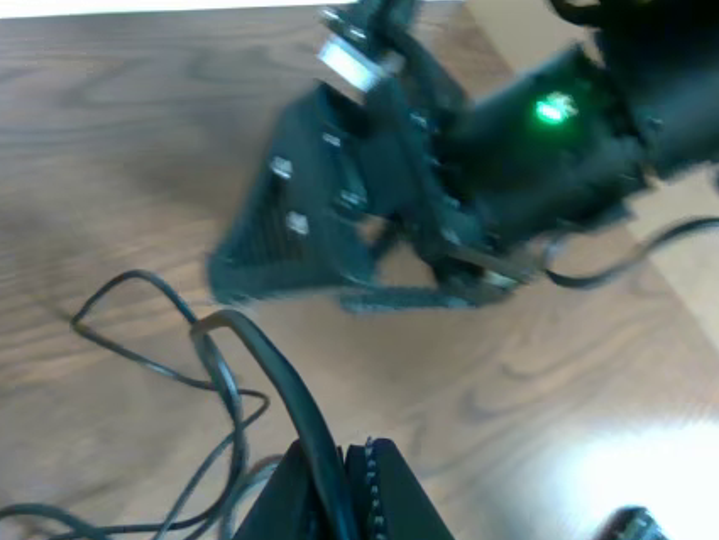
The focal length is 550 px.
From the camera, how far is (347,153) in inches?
7.21

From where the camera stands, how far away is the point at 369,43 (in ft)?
0.734

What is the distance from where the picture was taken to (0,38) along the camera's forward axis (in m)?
0.503

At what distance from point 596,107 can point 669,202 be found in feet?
2.501

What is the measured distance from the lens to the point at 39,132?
478mm

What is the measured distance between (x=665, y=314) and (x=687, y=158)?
748 mm

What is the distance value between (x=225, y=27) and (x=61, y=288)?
15.09 inches

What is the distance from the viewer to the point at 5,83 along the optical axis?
484 millimetres

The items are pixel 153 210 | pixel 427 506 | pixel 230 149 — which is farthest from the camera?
pixel 230 149

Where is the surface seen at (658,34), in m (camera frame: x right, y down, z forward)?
(0.085, -0.067, 0.158)

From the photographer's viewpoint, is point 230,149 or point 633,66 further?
point 230,149

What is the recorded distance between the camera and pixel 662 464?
665mm

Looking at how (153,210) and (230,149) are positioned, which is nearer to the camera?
(153,210)

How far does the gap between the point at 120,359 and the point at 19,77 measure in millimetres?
286

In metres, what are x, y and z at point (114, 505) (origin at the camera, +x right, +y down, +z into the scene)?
(-0.174, 0.166, 0.379)

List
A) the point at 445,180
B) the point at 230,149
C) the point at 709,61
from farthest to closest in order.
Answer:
the point at 230,149, the point at 445,180, the point at 709,61

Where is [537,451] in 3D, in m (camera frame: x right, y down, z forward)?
(0.188, 0.192, 0.585)

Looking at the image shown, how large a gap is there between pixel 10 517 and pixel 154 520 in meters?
0.092

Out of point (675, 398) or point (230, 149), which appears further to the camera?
point (675, 398)

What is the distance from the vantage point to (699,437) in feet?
2.376

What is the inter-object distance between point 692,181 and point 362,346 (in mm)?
570

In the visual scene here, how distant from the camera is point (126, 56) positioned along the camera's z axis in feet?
1.844

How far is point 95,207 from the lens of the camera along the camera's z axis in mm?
472
